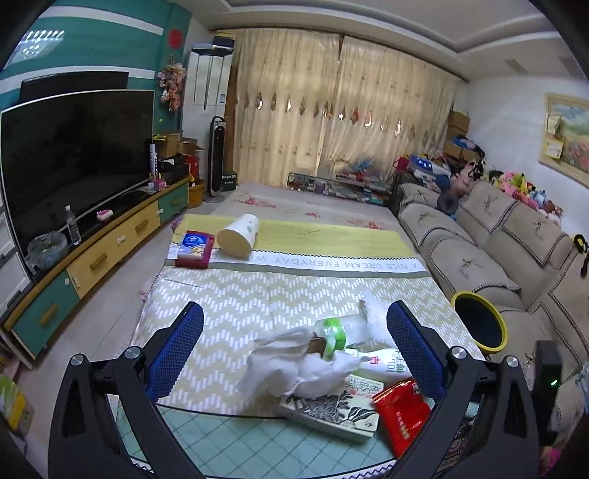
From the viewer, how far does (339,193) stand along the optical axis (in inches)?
102.11

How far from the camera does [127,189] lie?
1462 millimetres

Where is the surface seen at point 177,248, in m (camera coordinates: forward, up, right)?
(0.422, -0.012, -0.237)

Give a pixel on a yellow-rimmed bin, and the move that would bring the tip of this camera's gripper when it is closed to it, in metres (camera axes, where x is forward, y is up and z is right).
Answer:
(478, 320), offset (0.386, -0.216, 0.603)

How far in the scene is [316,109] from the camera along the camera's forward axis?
98.31 inches

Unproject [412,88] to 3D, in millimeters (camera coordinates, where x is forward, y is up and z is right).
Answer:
(2108, 1994, 1535)

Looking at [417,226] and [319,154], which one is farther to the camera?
[319,154]

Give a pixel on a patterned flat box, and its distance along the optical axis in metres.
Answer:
[331, 412], 0.189 metres

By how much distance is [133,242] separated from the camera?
4.398 ft

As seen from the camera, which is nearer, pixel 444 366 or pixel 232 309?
pixel 444 366

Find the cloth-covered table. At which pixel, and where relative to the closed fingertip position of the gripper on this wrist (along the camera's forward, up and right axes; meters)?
(257, 294), offset (0.242, -0.052, -0.060)

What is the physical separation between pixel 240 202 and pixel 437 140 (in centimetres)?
267.1

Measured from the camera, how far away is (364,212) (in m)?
2.326

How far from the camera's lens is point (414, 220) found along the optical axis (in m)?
1.849

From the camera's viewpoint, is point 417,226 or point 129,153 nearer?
point 129,153

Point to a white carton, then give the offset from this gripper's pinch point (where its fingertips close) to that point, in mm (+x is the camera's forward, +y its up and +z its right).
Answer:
(383, 362), offset (111, -116, 114)

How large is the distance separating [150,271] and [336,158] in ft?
8.323

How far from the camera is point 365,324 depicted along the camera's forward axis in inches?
12.33

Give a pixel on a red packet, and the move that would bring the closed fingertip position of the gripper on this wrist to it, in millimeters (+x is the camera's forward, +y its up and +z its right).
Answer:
(401, 412), offset (55, -162, 126)

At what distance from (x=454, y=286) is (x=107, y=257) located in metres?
2.189

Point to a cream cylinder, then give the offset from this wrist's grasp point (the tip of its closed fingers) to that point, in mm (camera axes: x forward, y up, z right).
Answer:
(239, 235), offset (299, 49, -102)

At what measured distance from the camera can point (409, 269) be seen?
50.7 centimetres

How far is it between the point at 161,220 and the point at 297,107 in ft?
6.828
